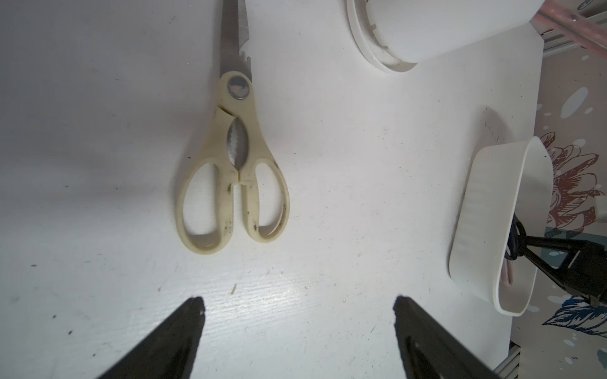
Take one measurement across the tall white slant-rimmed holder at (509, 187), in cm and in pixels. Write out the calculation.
True size ≈ 21.5 cm
Edges: (485, 300), (517, 142)
Apparent size = sqrt((517 - 485)^2 + (300 - 142)^2) = 161 px
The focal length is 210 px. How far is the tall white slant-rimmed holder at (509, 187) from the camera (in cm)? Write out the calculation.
Depth = focal length * true size / apparent size = 210 * 21.5 / 161 = 28.0 cm
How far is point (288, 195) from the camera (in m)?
0.175
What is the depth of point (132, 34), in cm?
13.0
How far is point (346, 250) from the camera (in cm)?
22.7
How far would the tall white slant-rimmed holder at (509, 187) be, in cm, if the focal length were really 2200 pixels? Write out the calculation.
Depth = focal length * true size / apparent size = 2200 * 21.5 / 161 = 293.8 cm
